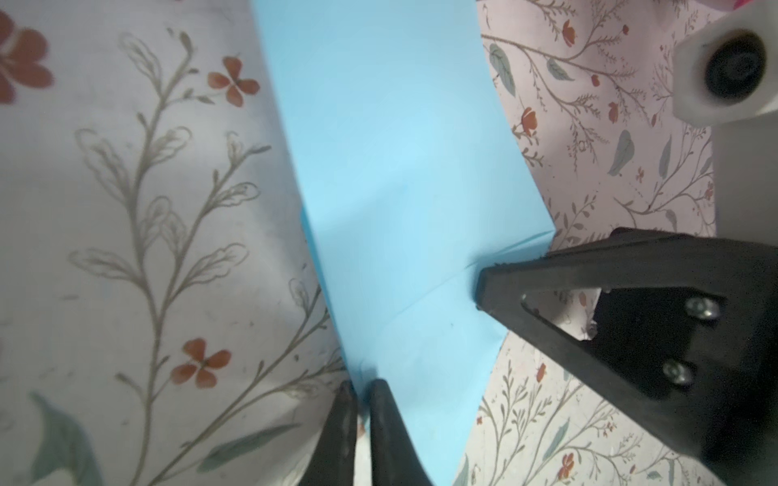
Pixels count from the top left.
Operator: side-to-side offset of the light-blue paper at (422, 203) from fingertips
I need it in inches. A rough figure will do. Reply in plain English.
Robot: Approximately 1 in to the right.
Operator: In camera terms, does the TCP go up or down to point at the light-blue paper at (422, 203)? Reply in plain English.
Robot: Up, in its own frame.
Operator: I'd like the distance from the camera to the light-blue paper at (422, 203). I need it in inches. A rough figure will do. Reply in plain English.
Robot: Approximately 4 in.
